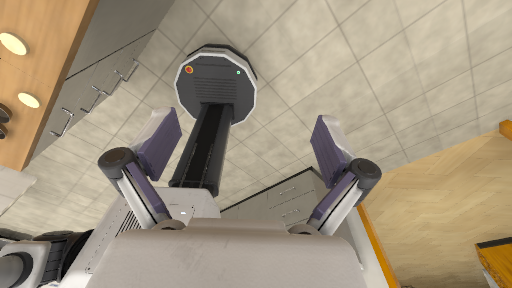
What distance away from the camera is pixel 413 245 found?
3736mm

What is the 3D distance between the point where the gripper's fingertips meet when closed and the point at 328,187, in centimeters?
6.8

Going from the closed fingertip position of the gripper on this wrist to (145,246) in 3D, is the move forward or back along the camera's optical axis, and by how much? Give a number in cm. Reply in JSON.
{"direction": "back", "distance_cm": 8.5}

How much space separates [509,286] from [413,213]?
226.6cm

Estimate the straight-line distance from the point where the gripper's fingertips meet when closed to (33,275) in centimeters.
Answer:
62.1

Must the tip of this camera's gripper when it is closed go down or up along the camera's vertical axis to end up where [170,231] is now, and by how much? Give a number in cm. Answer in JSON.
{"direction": "down", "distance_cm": 4.0}

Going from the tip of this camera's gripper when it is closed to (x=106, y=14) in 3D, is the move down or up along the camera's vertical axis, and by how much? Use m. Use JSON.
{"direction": "up", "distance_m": 0.357}

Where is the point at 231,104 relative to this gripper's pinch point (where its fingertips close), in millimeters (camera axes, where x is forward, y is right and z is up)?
(1187, -166, 264)

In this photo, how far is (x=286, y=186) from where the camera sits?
2.128 m

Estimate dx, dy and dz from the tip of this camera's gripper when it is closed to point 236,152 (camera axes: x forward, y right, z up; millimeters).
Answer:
(1883, -203, -105)

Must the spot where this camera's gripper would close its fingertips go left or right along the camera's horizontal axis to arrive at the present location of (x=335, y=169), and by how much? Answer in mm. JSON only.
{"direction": "right", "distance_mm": 49}

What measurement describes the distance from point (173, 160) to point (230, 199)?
0.989m

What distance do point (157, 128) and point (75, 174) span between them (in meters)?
3.115

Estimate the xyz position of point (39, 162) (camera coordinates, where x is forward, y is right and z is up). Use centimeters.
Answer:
(217.0, -250.0, -21.4)

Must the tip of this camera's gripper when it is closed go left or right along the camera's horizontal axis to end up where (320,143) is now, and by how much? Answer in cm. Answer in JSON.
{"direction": "right", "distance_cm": 4.8}

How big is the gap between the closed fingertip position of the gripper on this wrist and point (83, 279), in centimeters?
55.6

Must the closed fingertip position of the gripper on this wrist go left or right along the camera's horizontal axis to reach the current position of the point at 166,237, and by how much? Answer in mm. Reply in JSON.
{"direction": "left", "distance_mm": 19}

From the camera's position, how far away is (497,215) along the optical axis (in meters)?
2.876

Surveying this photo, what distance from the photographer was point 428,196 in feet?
8.353

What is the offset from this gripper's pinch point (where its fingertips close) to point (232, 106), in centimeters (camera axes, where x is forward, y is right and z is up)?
(118.4, -15.9, 24.9)
